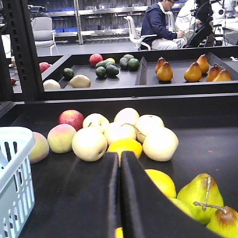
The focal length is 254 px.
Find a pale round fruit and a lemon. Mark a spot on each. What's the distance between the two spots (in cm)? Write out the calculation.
Pale round fruit: at (89, 143), depth ~ 59.5 cm
Lemon: at (125, 146), depth ~ 57.9 cm
Offset across the image ~ 8.4 cm
Depth offset = 59.5 - 57.9 = 1.6 cm
Total distance = sqrt(offset across the image**2 + depth offset**2) = sqrt(8.4**2 + 1.6**2) = 8.6 cm
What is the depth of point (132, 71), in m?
1.408
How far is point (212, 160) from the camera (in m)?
0.598
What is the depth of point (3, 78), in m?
0.900
